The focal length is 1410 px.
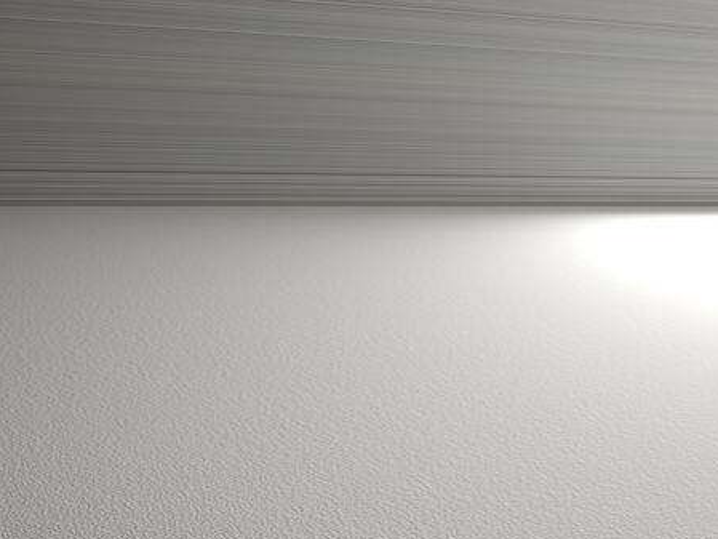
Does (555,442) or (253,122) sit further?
(253,122)

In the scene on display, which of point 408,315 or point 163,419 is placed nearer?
point 163,419

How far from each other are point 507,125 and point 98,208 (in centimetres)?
127

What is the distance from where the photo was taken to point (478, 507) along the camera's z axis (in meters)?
2.04

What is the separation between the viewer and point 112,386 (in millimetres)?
2429

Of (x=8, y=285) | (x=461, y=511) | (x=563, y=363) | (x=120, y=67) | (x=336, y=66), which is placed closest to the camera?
(x=461, y=511)

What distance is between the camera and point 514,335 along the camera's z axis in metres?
2.93

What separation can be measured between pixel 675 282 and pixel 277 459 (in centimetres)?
167

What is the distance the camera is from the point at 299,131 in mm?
4017

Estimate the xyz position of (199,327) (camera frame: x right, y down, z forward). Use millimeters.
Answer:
(-310, 111, 2809)

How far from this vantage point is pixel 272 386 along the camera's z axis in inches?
98.2

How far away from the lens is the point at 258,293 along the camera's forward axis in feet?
10.2

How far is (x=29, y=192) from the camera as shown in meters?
3.76

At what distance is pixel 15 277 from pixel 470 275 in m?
1.06

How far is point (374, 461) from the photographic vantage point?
7.16 ft

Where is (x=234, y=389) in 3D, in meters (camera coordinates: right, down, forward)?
(-0.21, 0.20, 2.46)

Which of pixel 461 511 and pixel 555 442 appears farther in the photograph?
pixel 555 442

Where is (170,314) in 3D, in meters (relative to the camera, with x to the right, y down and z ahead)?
(-0.37, 0.09, 2.88)

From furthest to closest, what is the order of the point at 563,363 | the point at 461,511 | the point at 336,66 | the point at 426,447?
the point at 336,66 > the point at 563,363 > the point at 426,447 > the point at 461,511

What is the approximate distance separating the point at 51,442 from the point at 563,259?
1832 mm

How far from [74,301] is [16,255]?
15.6 inches

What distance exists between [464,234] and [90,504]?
208 cm

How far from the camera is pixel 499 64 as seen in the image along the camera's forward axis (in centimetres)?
422
